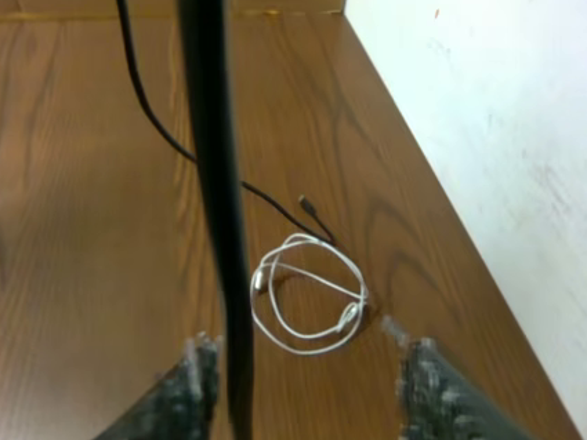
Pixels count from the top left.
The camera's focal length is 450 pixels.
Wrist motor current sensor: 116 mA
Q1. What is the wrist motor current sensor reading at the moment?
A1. The wrist motor current sensor reads 116 mA.

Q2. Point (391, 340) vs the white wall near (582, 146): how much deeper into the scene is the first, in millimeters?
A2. 85

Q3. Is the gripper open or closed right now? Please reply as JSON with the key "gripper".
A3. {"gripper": "open"}

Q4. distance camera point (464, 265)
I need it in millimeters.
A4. 530

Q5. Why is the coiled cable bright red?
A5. It's white, not red.

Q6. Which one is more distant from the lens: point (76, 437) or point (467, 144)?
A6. point (467, 144)

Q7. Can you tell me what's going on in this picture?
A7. A gripper is looking down at a brown wood-grain surface beside a white wall. A loosely coiled white cable lies on the surface, with the end of a thin black cable next to it. A blurry black bar runs down through the foreground.

